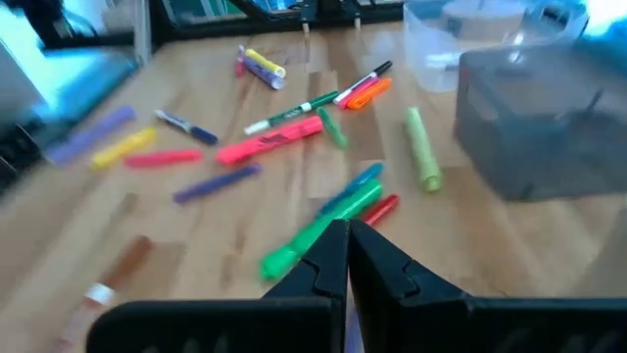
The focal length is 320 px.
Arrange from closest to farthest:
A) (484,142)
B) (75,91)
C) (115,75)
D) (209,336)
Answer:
(209,336), (484,142), (75,91), (115,75)

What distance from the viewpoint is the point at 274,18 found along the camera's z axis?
2.194 feet

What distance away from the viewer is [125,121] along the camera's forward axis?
0.434 metres

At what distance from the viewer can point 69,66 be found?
626 millimetres

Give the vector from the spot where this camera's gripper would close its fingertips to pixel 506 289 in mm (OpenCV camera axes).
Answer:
(115, 57, 103)

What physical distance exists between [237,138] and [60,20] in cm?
61.0

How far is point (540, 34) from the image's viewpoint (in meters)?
0.496

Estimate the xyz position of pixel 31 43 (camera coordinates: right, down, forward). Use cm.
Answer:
(-63.5, -29.3, 69.1)

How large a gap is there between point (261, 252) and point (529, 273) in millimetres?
196

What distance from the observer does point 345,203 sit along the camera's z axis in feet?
0.863

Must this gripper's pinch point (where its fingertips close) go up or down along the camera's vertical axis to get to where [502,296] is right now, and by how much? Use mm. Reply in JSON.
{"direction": "down", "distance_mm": 62}

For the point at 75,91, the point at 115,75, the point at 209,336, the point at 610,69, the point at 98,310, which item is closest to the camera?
the point at 209,336

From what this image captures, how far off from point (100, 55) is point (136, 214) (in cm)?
55.0

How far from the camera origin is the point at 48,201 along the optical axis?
32.3 centimetres

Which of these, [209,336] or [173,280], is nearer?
[209,336]

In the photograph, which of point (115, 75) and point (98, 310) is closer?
point (98, 310)

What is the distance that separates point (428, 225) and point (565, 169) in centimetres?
11.1

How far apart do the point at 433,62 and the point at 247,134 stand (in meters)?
0.245

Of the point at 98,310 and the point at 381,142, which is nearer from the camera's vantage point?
the point at 98,310

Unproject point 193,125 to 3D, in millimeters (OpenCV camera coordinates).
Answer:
(-165, -68, 412)

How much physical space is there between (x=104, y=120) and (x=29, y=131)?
0.253 feet

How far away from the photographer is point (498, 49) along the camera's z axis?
1.017 feet

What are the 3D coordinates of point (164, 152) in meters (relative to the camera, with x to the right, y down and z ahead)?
(-0.176, -0.028, 0.356)

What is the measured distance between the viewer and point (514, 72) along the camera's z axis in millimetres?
326

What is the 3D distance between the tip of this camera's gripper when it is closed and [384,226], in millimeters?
160

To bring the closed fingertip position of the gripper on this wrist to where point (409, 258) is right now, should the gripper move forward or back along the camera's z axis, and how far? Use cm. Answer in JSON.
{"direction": "back", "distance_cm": 3.5}

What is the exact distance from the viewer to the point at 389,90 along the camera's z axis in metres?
0.435
